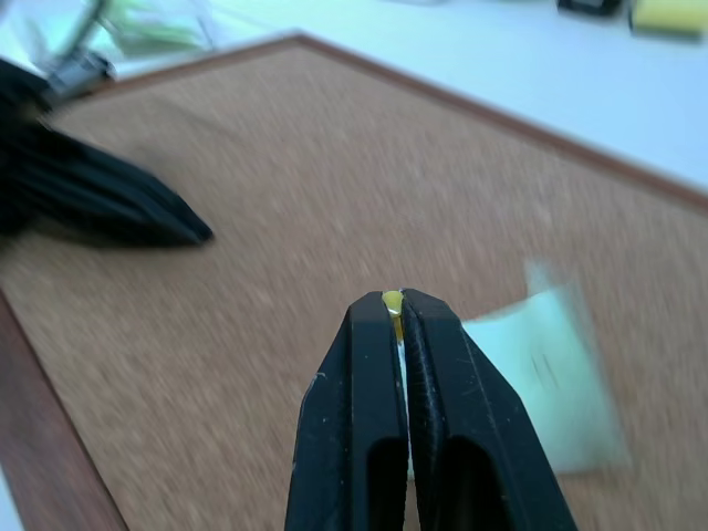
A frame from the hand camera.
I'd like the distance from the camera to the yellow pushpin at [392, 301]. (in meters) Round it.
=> 0.09
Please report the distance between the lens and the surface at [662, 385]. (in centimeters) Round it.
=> 14
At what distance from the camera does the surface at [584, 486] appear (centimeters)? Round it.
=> 12
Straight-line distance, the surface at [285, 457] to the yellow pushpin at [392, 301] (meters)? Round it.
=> 0.06
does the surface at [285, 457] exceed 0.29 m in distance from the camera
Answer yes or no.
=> No.
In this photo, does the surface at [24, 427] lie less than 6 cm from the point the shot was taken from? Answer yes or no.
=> No.
